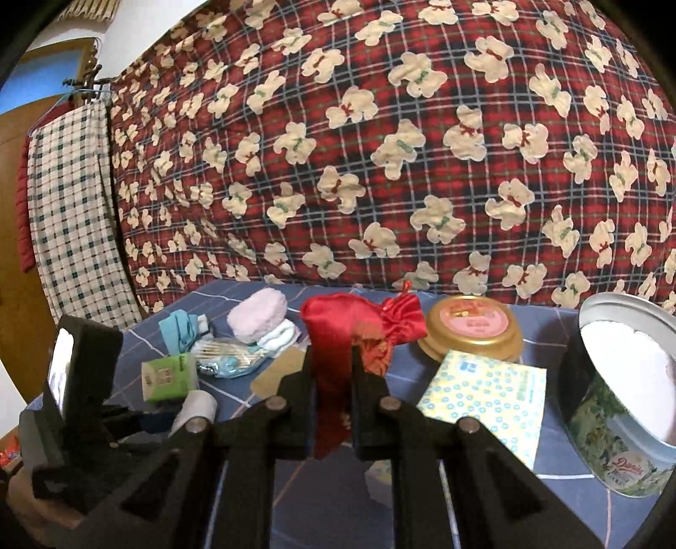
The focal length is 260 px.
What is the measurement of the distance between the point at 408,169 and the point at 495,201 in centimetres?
13.0

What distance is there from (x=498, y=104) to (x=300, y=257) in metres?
0.412

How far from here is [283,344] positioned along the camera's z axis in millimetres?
300

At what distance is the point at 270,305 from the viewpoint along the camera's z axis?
11.46 inches

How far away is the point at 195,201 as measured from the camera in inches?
19.78

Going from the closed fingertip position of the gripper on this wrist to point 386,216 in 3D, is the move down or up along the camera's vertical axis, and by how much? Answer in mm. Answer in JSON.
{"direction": "up", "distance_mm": 143}

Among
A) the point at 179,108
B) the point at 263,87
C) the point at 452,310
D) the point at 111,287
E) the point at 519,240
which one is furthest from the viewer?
the point at 111,287

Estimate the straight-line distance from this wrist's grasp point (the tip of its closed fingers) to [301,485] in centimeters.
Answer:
11.7

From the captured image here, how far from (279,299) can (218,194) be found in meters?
0.315

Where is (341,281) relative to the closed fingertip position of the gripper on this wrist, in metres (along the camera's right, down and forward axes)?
(0.019, -0.049, 0.332)

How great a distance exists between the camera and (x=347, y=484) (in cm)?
15.2

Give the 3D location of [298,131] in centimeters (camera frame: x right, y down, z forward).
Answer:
(-4.9, -24.3, 34.5)

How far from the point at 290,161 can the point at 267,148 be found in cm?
5.4

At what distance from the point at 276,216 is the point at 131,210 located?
2.196ft

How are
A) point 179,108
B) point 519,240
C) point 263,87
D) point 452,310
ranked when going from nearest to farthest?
1. point 452,310
2. point 519,240
3. point 263,87
4. point 179,108

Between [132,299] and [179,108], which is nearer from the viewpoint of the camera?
[179,108]

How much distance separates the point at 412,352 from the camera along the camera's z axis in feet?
0.932

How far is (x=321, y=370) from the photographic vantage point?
9.4 centimetres

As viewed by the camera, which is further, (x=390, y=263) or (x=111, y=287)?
(x=111, y=287)

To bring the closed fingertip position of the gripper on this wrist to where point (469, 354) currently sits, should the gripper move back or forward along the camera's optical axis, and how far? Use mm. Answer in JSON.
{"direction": "forward", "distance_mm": 59}

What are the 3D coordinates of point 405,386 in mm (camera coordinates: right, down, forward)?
(75, 97, 239)

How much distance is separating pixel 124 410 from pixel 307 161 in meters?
0.399

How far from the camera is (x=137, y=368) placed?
0.299m

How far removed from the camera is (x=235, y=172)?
1.398 ft

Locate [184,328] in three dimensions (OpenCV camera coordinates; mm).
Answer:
(-199, 54, 312)

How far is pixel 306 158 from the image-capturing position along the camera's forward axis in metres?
0.359

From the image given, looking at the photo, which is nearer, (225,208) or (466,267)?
(466,267)
